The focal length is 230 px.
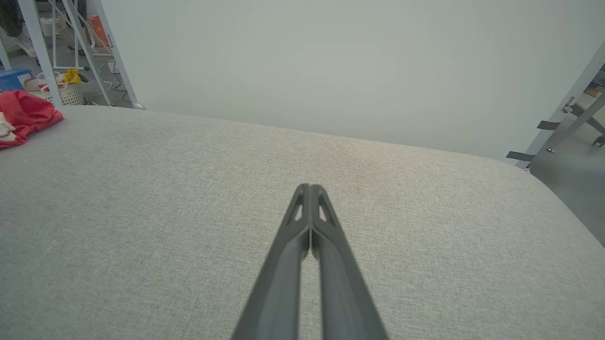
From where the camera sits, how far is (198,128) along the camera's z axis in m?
0.43

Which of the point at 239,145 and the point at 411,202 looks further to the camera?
the point at 239,145

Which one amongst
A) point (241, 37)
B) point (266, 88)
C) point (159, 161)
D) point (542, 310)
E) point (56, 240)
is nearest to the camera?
point (542, 310)

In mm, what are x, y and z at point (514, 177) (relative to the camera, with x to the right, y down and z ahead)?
(368, 15, 390)

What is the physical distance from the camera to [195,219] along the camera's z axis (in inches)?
10.32

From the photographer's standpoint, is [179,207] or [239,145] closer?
[179,207]

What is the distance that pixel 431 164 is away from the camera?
0.39 metres

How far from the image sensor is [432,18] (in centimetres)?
46.2

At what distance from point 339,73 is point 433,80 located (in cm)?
21.8

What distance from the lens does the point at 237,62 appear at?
2.023ft

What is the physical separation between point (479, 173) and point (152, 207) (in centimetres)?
49.2

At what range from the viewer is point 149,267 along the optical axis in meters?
0.22

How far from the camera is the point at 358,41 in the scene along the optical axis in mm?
519

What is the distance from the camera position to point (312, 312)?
0.20 meters

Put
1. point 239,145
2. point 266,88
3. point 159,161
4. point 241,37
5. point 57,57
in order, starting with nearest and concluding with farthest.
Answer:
point 159,161, point 239,145, point 241,37, point 266,88, point 57,57

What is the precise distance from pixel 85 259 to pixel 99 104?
1.54 metres

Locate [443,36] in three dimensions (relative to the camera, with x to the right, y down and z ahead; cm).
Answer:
(29.7, -27.8, 47.6)

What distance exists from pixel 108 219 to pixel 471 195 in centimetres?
47.0

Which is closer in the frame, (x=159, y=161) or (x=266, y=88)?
(x=159, y=161)

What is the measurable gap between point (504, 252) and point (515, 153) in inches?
19.20

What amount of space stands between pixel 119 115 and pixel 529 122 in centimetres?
92.0

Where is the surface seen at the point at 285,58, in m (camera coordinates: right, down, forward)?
(-0.040, -0.279, 0.581)

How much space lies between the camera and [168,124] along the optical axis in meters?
0.44
